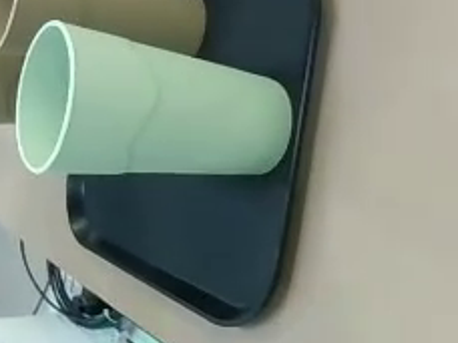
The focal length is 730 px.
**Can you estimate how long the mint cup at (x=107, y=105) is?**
Around 17.2cm long.

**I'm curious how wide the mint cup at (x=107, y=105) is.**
I'd put it at 7.2cm.

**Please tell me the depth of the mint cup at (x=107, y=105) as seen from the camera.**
Somewhere near 38.1cm.

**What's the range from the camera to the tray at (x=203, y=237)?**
The depth is 54.7cm.

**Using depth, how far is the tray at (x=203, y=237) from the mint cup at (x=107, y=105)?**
18.9cm or so.

